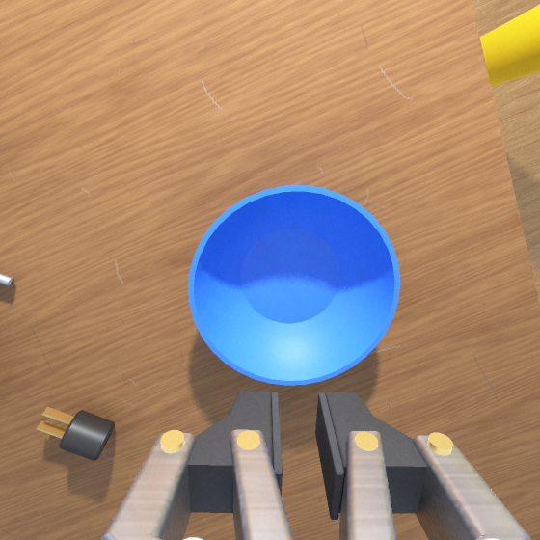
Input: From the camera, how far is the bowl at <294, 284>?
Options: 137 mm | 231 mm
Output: 231 mm
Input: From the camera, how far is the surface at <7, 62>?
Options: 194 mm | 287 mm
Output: 194 mm
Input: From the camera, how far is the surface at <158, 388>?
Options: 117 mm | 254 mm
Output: 254 mm
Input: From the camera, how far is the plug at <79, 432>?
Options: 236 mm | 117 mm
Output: 236 mm
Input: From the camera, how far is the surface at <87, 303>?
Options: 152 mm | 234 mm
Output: 234 mm
